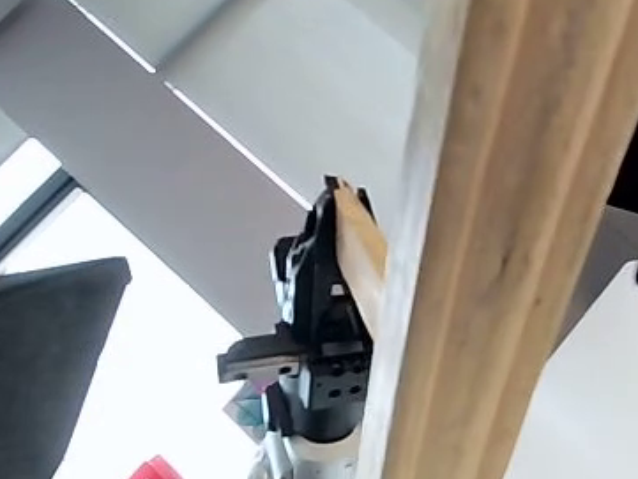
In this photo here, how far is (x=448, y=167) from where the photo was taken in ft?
0.260

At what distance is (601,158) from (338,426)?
283 millimetres

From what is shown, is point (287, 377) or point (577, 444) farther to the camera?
point (577, 444)

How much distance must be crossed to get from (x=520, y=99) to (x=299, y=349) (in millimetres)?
250

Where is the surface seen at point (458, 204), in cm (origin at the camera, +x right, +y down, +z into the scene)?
(2.2, -0.5, 8.2)

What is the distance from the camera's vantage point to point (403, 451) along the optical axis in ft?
0.359

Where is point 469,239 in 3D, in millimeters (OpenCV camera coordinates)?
(24, 0, 85)

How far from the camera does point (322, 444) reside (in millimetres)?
335

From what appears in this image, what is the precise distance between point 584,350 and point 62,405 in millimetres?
828

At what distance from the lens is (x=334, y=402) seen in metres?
0.315

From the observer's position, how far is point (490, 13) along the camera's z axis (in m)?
0.069

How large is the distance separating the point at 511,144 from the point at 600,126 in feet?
0.045

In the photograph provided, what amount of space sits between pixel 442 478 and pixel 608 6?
0.094 metres

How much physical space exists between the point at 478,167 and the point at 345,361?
0.242m

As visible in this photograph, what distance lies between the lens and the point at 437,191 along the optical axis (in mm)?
81

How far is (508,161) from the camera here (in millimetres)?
79

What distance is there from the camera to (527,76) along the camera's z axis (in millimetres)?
73

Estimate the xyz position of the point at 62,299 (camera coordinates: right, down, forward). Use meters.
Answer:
(-0.034, 0.008, 0.074)

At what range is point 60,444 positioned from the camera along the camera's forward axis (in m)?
0.072
